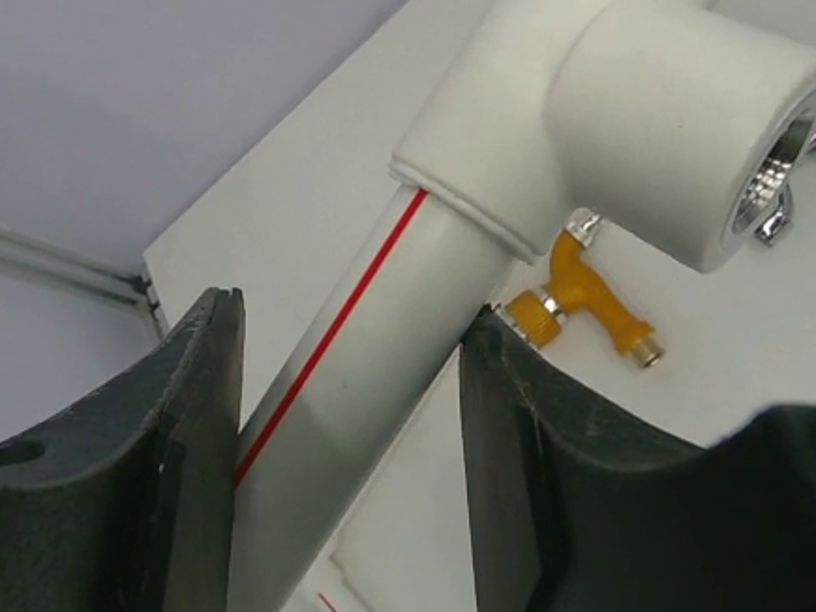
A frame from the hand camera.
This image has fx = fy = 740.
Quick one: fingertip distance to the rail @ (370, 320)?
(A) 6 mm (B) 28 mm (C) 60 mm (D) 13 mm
B

